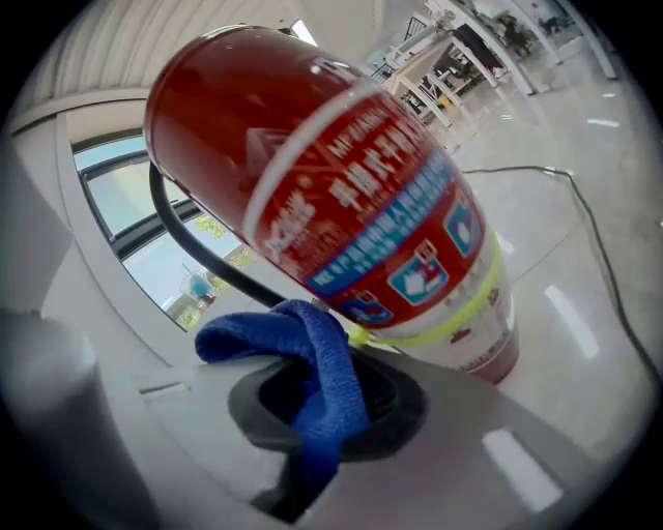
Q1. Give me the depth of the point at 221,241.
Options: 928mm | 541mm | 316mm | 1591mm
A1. 928mm

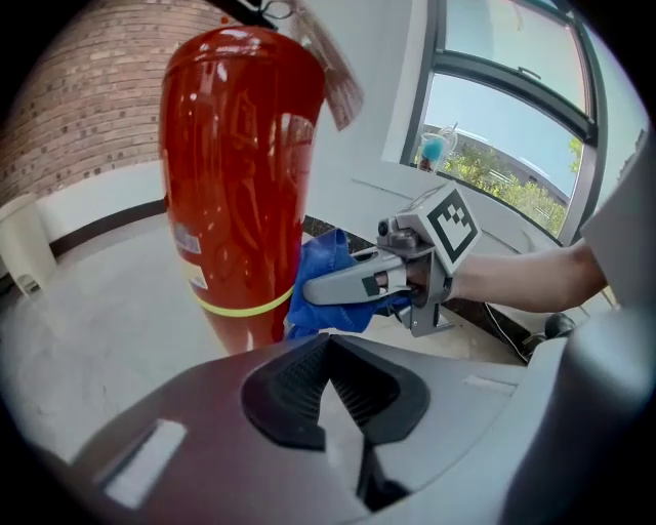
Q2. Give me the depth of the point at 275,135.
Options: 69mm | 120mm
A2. 69mm

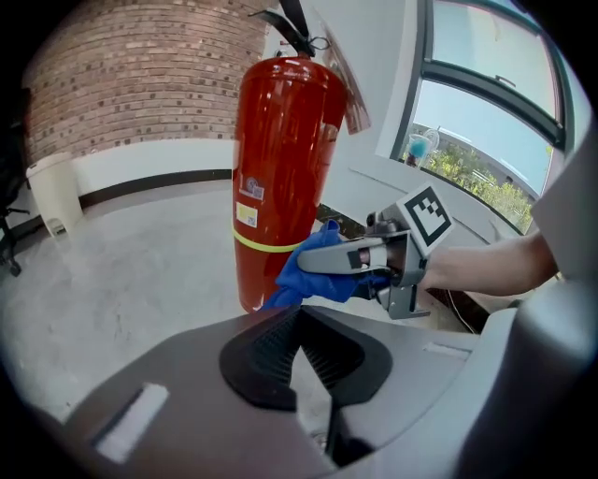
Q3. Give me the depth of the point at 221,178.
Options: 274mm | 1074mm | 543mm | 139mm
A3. 1074mm

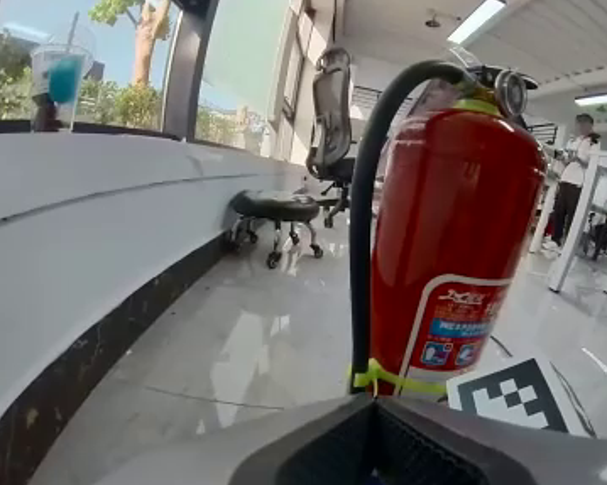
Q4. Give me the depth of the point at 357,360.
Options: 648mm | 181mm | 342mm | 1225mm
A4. 181mm

